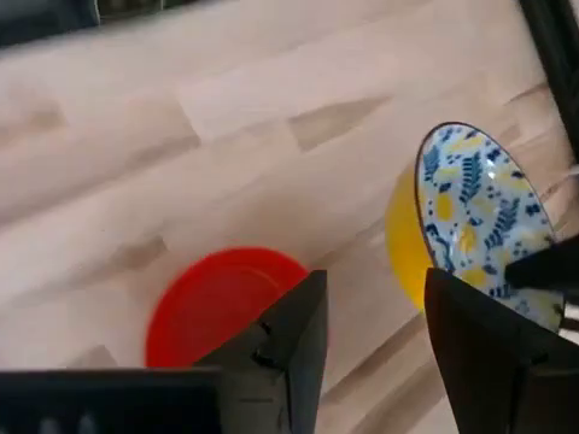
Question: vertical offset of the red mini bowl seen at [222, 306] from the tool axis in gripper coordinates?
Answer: down: 4.1 inches

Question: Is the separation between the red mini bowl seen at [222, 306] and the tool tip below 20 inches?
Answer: yes

